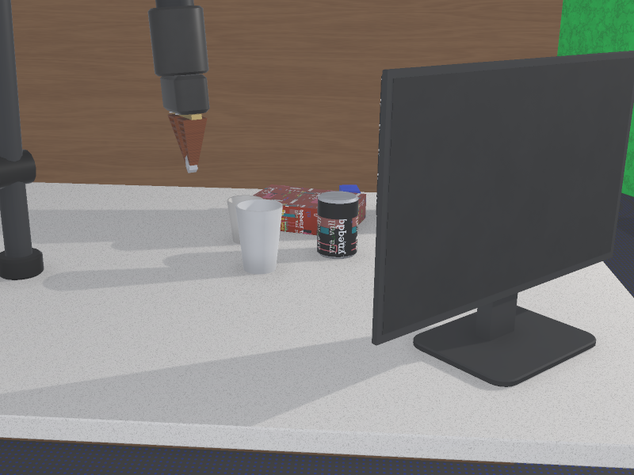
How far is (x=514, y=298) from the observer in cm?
108.7

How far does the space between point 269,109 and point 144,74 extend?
324mm

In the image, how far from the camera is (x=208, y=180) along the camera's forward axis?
6.636ft

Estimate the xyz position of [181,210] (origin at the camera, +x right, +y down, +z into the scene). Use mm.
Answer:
(-295, -60, 1708)

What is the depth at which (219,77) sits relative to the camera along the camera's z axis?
194.0cm

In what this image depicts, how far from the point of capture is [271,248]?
1327 millimetres

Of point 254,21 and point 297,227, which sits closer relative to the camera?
point 297,227

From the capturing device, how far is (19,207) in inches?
50.19

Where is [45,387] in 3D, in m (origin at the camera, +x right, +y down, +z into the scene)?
(-0.331, 0.183, 0.954)

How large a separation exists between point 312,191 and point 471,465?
102.8 cm

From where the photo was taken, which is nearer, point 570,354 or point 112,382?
point 112,382

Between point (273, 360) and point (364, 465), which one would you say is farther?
point (364, 465)

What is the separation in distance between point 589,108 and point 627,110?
0.102 m

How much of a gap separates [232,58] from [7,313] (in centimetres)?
97.4

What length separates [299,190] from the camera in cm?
167.0

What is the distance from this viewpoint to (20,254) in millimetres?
1296

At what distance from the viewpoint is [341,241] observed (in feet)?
4.604
